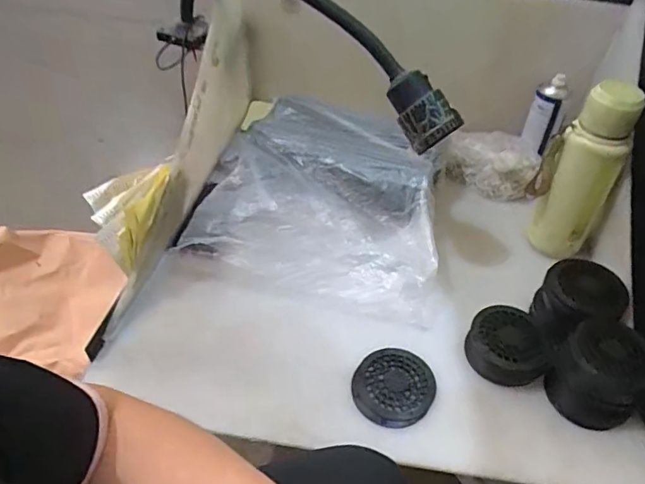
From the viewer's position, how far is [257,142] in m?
0.82

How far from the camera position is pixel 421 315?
67.4cm

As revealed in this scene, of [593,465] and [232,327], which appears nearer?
[593,465]

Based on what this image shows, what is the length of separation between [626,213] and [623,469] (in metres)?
0.34

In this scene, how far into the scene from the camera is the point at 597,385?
1.847 feet

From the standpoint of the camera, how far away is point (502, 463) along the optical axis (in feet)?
1.80

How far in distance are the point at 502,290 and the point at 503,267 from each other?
0.168 feet

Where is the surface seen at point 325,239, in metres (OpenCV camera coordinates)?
(0.004, -0.004, 0.728)

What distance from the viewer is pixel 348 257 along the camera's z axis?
71.1 cm

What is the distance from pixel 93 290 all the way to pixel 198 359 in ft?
2.40

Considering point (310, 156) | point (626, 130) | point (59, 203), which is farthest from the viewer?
point (59, 203)

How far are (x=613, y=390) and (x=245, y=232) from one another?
49.9 centimetres

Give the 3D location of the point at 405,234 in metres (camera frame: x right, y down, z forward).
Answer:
(0.123, -0.012, 0.732)

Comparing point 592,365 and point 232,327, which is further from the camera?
point 232,327

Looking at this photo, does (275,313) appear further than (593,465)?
Yes

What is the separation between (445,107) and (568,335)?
1.041 feet

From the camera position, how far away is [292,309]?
67.4cm

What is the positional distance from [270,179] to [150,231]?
7.46 inches

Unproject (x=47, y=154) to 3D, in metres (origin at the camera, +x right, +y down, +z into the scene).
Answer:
(-0.618, -0.198, 1.187)

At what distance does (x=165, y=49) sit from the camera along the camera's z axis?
875 mm

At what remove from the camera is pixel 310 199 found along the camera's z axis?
2.474ft

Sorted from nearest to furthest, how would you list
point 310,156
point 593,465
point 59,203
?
point 593,465, point 310,156, point 59,203

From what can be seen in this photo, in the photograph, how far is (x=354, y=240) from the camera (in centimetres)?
73.4
